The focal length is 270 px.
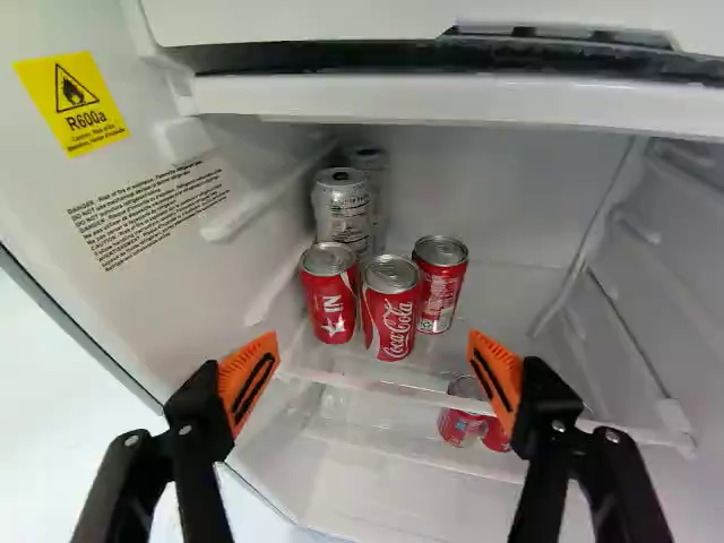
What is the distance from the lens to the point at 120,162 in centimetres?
12.2

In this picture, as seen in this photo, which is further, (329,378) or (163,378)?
(329,378)

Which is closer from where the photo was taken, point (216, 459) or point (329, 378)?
point (216, 459)

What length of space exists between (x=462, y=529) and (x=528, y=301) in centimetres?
40.6

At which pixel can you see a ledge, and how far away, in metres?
[453, 101], 0.117 metres

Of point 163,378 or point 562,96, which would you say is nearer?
point 562,96

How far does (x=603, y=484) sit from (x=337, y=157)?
1.206 feet

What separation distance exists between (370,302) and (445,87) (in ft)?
0.542

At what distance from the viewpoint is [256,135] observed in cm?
20.5

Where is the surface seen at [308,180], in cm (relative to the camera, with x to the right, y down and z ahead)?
(-7.1, -11.3, 29.7)

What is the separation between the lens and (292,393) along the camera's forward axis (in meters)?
0.336

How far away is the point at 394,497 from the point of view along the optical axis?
48.3cm

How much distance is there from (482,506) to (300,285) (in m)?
0.508

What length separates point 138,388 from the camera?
0.160 meters

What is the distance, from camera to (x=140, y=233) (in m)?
0.137

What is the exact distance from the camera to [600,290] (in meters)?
0.369

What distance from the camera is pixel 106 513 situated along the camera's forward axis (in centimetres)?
8.0

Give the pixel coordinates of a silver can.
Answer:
(342,210)

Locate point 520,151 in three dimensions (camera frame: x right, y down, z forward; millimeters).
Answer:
(190, -168, 342)
